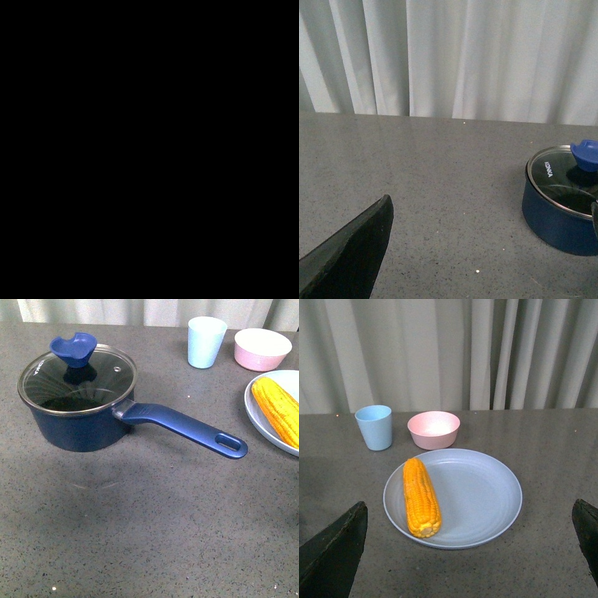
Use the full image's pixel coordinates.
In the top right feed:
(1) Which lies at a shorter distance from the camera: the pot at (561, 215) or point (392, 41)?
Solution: pot at (561, 215)
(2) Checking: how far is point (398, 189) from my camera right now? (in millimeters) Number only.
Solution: 482
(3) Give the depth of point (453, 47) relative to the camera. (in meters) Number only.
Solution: 0.652
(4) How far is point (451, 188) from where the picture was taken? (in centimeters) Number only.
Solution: 47.7
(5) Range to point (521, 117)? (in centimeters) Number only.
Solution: 71.8
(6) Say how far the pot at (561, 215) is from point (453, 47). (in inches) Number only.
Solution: 20.0
